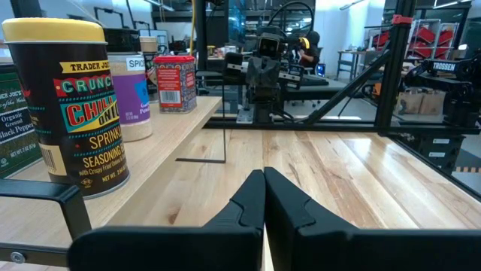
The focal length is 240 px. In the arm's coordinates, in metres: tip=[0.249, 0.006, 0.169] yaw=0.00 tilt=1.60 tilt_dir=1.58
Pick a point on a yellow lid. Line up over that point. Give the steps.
Yellow lid: at (24, 29)
Spot straight below the gripper: below the image
Error right in the image: about -0.126 m
Error up in the image: about 0.041 m
Image right, in the arm's axes = (cos(yaw), sin(yaw)) = (cos(0.00), sin(0.00)) = (1.000, 0.000)
Image up, in the arm's axes = (-sin(yaw), cos(yaw)) = (0.000, 1.000)
Move = error right * image right + error up * image up = -0.126 * (1.000, 0.000) + 0.041 * (0.000, 1.000) = (-0.126, 0.041) m
Target = tip + move = (0.249, 0.006) + (-0.126, 0.041) = (0.123, 0.047) m
Distance to move = sqrt((-0.126)^2 + 0.041^2) = 0.133 m
Already lined up (within 0.02 m)? 0.133 >= 0.02, so no
